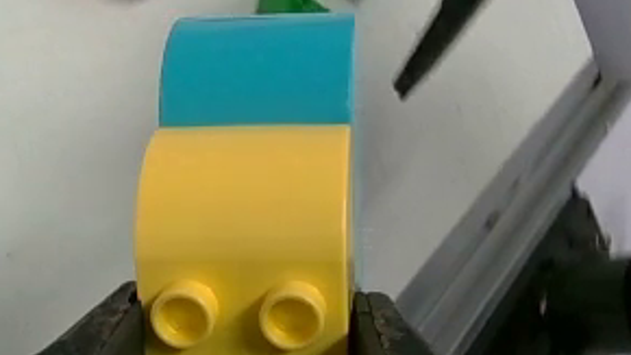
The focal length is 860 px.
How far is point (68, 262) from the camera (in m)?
0.31
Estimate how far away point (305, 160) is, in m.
0.13
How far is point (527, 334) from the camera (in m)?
0.52
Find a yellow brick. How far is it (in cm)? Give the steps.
Position in the image: (249, 332)
Edges: (144, 307), (349, 307)
Apparent size = 349 - 144 = 205 px
Real size ~ 3.1 cm
Depth = focal length * real size / apparent size = 860 * 3.1 / 205 = 13.0 cm
